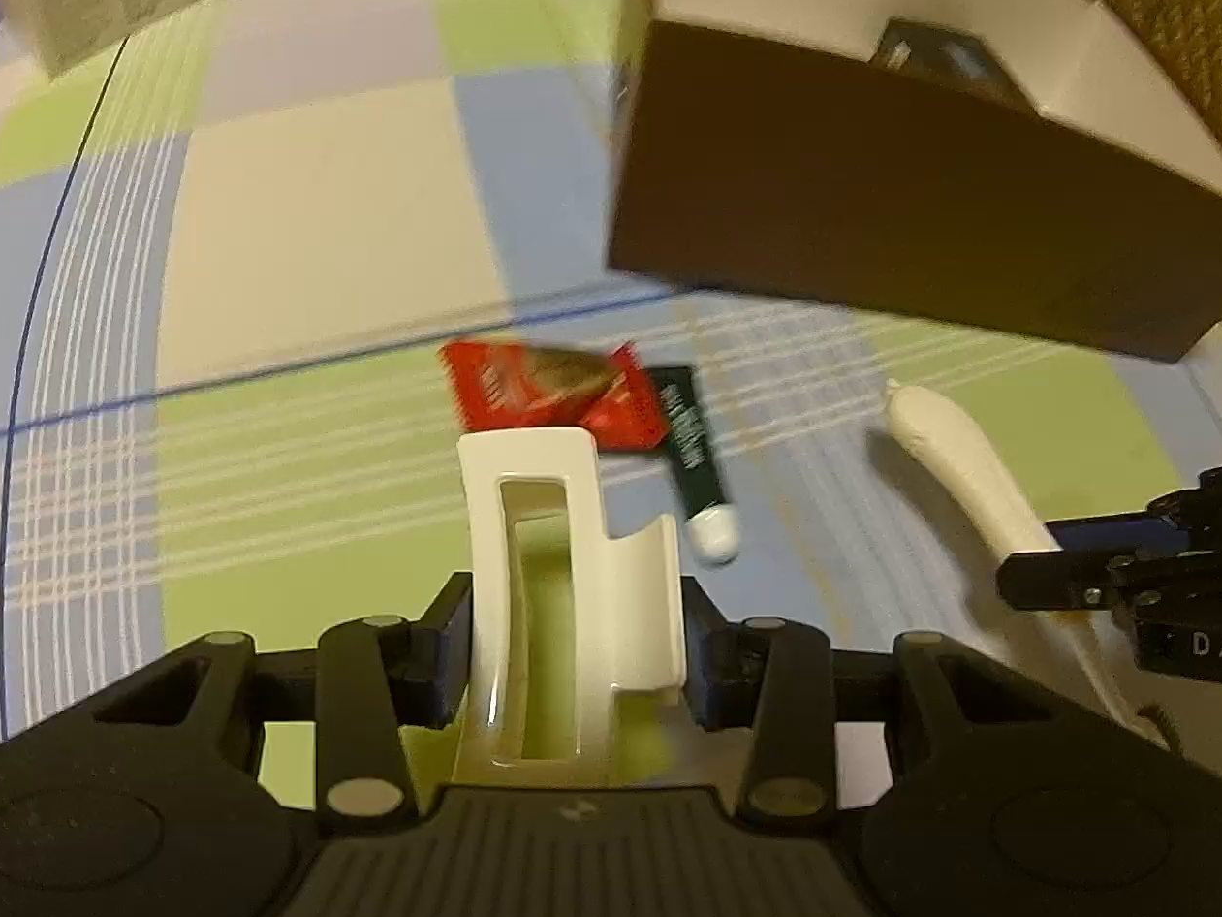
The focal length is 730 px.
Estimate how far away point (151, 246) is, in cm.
27.7
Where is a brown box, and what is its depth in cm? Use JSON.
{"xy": [779, 161], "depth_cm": 23.7}
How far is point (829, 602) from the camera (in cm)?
23.3
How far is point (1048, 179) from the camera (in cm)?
22.7
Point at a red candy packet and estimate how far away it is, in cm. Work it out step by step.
Pixel: (505, 385)
Endpoints: (454, 392), (657, 399)
Apparent size = sqrt((657 - 454)**2 + (399 - 392)**2) = 203 px
Physical size ~ 6.9 cm
Depth = focal length * physical size / apparent size = 730 * 6.9 / 203 = 24.8 cm
